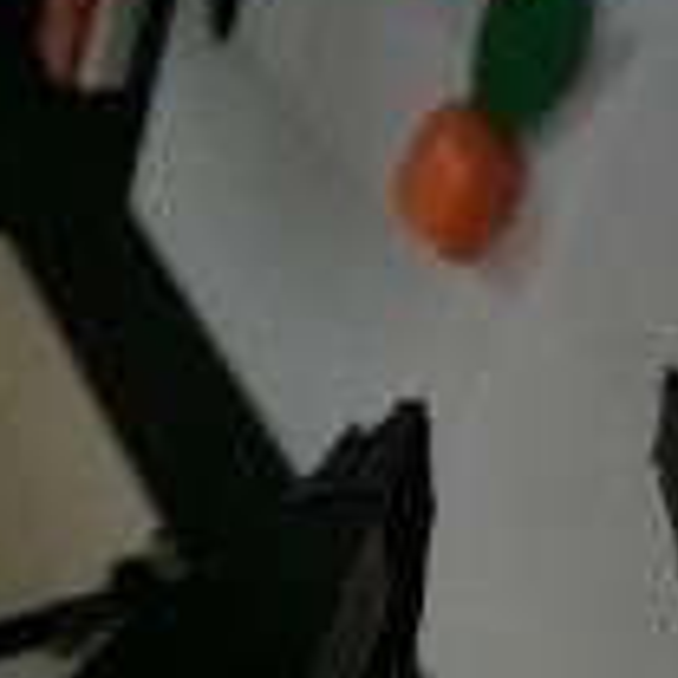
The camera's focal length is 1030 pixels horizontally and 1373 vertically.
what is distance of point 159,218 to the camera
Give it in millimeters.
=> 540
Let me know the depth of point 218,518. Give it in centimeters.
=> 53.8
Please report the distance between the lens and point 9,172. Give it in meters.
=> 0.653
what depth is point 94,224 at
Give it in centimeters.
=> 58.9
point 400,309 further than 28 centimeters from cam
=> Yes
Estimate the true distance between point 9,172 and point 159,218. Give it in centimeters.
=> 15.8
